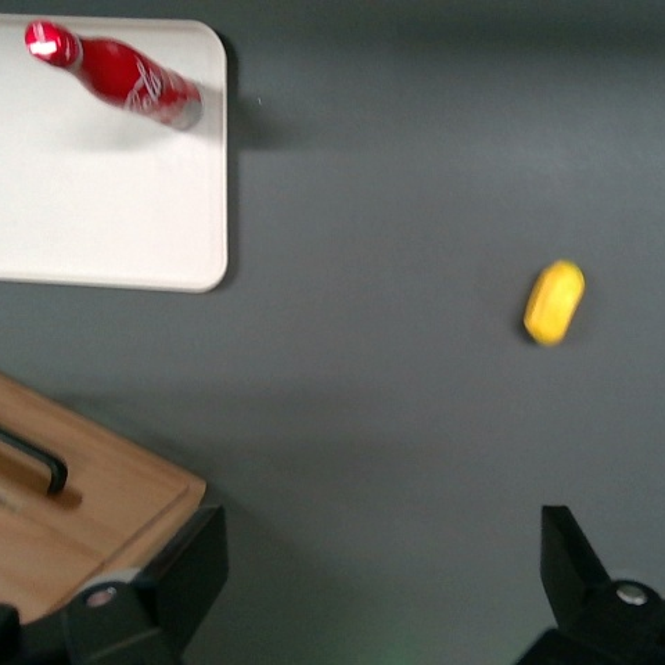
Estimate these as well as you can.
Question: I'm curious how wide the bottle is. Measure in cm. Digits only.
Answer: 4.8

Question: closer one? the bottle / the tray near <82, 193>
Answer: bottle

